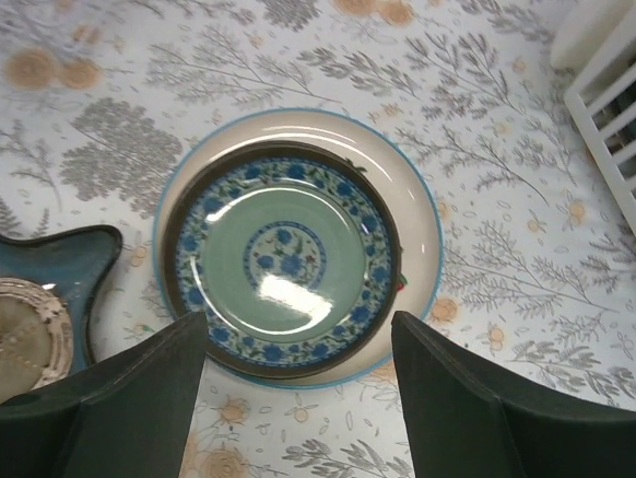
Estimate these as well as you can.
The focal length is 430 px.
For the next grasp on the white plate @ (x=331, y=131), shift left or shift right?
right
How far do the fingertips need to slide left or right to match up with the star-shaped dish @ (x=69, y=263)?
left 16.0 centimetres
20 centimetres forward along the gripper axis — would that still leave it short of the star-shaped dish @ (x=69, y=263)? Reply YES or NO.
NO
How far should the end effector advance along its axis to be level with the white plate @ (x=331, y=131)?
20.9 centimetres
